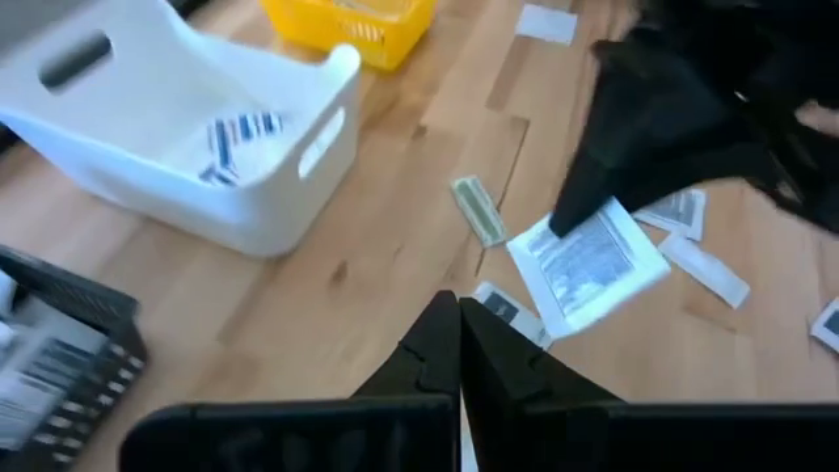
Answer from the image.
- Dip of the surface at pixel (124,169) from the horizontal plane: 85°
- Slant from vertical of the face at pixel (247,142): 88°
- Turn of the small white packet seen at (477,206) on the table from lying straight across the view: 67°
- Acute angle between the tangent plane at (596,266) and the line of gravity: 48°
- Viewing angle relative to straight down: 34°
